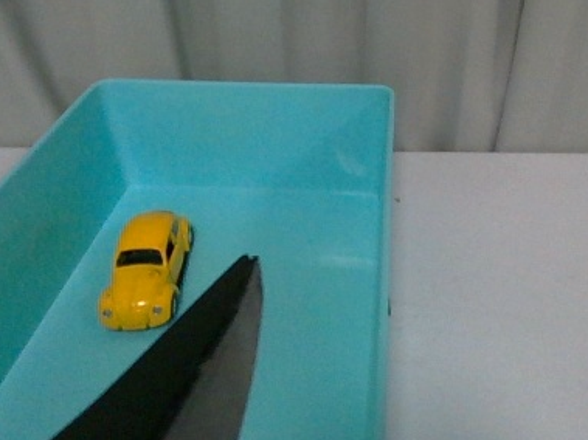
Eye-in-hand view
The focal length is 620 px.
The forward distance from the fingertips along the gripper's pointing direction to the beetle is 0.225 m.
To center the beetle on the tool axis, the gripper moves 0.152 m to the left and 0.212 m down.
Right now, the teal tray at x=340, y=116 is 0.395 m from the gripper tips.
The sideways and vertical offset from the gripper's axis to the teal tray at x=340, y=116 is 0.031 m to the left and 0.169 m down.
